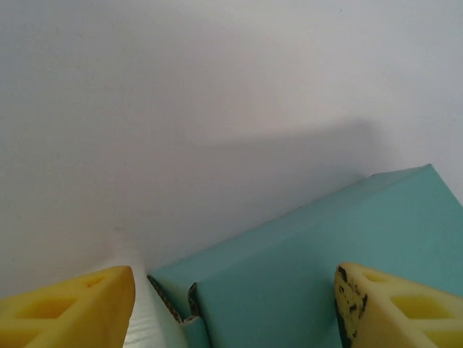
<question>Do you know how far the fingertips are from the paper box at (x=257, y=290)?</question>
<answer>1.3 centimeters</answer>
